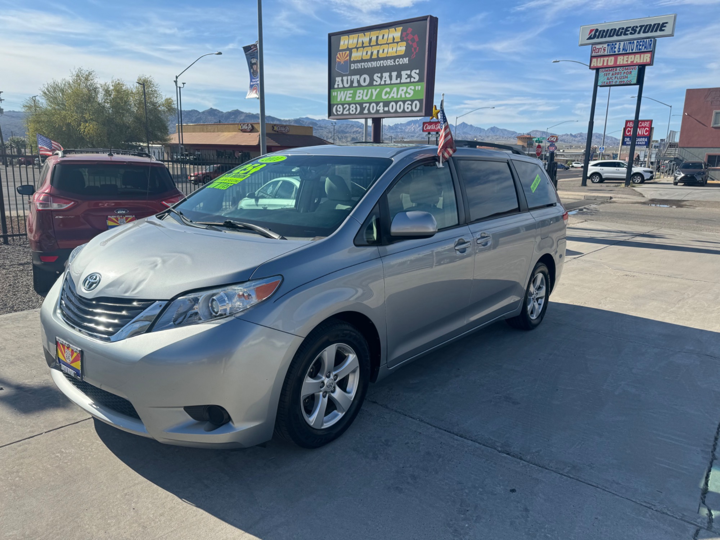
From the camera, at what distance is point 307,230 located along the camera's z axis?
322 centimetres

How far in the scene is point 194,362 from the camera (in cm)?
247

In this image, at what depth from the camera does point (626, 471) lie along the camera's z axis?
9.92ft

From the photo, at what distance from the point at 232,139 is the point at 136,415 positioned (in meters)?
66.4

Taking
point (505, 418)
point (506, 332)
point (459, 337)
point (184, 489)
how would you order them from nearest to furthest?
point (184, 489) → point (505, 418) → point (459, 337) → point (506, 332)

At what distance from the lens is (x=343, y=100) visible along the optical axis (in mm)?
16219

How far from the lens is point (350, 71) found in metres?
15.8

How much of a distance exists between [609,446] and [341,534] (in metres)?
1.88

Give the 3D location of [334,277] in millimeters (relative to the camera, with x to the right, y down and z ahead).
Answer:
(-145, 45, 2973)

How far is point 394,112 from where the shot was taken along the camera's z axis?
15.1 metres

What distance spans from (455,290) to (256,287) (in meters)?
1.86

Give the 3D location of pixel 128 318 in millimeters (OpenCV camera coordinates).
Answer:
(-1197, 252, 2652)

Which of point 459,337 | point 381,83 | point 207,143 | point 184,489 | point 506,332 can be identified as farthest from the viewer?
point 207,143

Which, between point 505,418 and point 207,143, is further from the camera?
point 207,143

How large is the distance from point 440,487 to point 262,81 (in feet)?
48.5

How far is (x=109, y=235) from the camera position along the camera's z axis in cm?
358

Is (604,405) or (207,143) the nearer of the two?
(604,405)

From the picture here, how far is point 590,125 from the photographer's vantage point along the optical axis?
3391 cm

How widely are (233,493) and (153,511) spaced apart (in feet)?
1.28

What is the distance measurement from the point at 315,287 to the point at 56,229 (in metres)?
4.21

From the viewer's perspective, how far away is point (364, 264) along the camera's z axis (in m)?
3.19

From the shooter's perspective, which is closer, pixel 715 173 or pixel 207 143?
pixel 715 173

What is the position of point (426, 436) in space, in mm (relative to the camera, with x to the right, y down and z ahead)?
(433, 1078, 3326)
